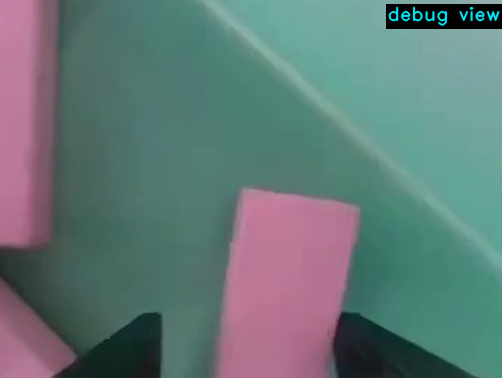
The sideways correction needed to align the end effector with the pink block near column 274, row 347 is 0.3 centimetres to the right.
